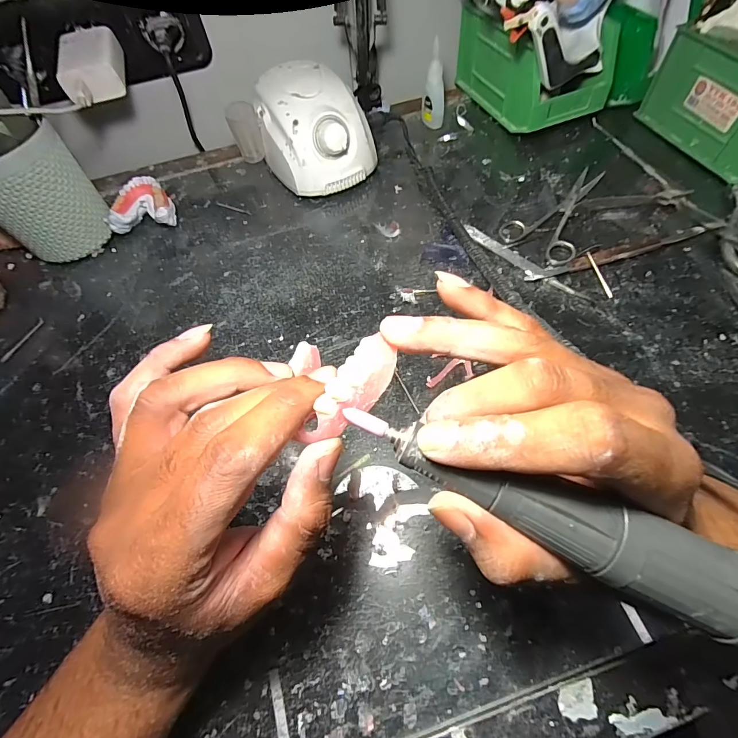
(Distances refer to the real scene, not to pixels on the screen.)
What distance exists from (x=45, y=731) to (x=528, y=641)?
0.755 ft

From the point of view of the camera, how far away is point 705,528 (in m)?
0.170

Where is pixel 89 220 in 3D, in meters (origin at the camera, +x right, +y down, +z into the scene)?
(-0.277, -0.148, 0.380)

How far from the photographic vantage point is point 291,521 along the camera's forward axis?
0.137m

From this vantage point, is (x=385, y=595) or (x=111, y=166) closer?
(x=385, y=595)

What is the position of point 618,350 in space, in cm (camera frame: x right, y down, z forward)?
(19.9, -1.4, 30.6)

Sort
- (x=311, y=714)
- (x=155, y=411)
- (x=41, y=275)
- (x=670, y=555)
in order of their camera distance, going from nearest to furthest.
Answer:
(x=670, y=555) < (x=155, y=411) < (x=311, y=714) < (x=41, y=275)

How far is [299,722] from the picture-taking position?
8.14 inches

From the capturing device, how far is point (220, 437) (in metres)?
0.125

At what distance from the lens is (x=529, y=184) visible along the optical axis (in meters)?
0.410

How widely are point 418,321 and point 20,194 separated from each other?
39.3 cm

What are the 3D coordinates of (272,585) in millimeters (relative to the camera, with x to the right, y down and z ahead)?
(-37, 82, 146)

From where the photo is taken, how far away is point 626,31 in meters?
0.418

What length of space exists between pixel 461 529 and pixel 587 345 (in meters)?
0.247

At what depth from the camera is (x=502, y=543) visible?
0.409 feet

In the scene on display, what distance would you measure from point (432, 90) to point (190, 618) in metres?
0.533

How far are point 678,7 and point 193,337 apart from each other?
64.1 cm

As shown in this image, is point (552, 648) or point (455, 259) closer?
point (552, 648)

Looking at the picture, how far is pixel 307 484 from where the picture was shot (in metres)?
0.138

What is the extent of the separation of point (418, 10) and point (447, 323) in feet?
1.696

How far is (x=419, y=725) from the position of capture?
20.5 centimetres

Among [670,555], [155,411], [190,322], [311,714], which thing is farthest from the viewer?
[190,322]

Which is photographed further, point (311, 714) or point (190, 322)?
point (190, 322)
